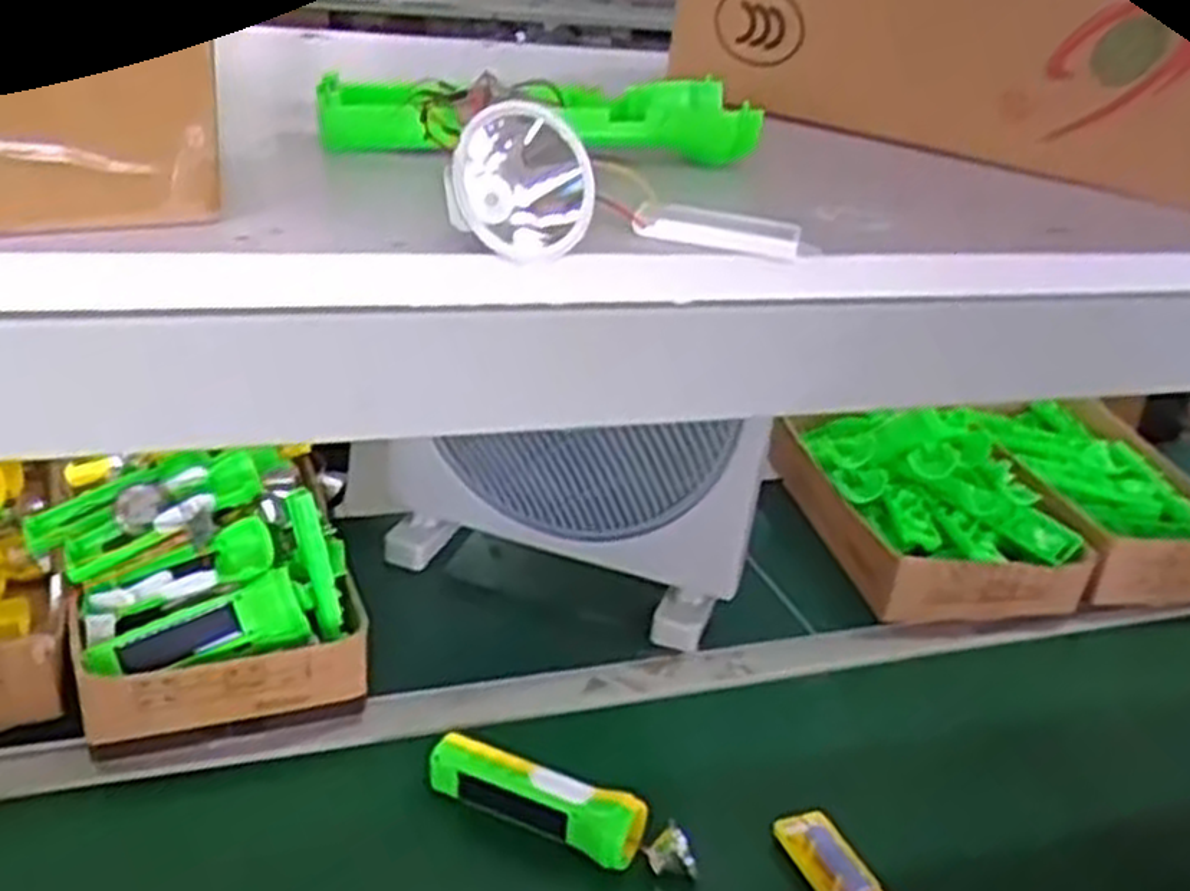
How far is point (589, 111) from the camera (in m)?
0.40
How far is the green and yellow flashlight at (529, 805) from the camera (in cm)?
83.6
